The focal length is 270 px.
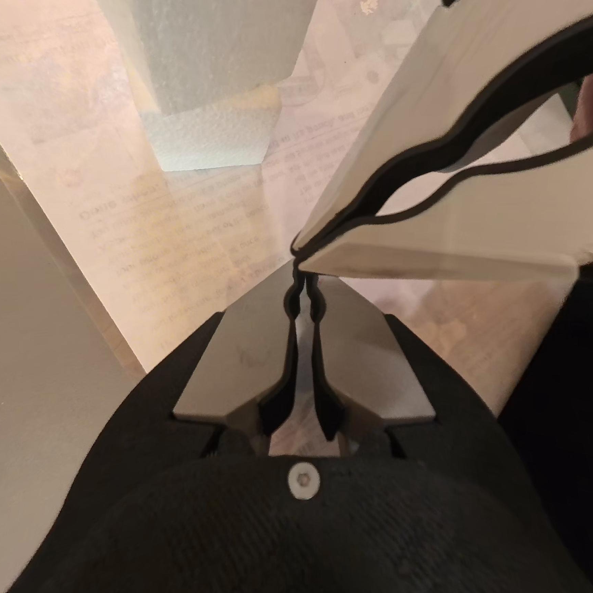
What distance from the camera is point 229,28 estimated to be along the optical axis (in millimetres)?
66

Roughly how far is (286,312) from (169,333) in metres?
0.07

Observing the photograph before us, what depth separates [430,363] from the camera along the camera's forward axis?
0.08m

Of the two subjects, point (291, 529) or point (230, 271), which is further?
point (230, 271)

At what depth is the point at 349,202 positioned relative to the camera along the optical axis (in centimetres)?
7.0

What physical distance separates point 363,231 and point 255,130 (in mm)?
76

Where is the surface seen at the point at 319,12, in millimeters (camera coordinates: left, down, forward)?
(-14, -167, 156)

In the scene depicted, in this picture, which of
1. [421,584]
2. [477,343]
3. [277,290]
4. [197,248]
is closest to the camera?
[421,584]

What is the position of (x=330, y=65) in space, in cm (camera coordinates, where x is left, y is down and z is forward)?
(-2.0, -13.7, 15.8)

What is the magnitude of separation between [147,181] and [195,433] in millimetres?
120

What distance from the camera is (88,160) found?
12.6cm

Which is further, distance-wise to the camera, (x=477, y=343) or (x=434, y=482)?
(x=477, y=343)

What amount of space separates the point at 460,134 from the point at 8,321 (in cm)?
17.1

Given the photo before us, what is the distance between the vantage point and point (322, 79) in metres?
0.16

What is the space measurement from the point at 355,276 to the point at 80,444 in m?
0.14

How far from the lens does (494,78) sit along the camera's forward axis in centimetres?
4.9

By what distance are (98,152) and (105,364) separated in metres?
0.10

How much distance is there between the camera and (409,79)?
0.192 ft

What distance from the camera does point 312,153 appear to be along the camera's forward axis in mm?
154

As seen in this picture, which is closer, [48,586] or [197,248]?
[48,586]

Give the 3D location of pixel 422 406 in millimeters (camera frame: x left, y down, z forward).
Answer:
(-31, 26, 66)

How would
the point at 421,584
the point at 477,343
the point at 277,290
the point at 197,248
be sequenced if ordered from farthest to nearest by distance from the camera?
the point at 477,343
the point at 197,248
the point at 277,290
the point at 421,584

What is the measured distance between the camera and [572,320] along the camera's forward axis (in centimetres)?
18.0
